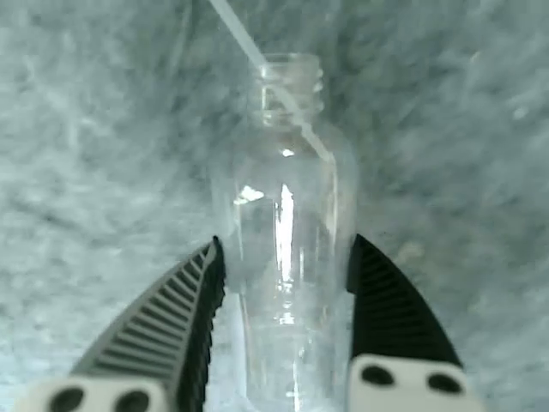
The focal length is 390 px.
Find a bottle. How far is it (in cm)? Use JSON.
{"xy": [285, 203], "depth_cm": 12.1}
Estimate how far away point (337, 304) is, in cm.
13.7
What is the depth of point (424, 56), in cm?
11.3
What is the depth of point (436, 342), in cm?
8.4
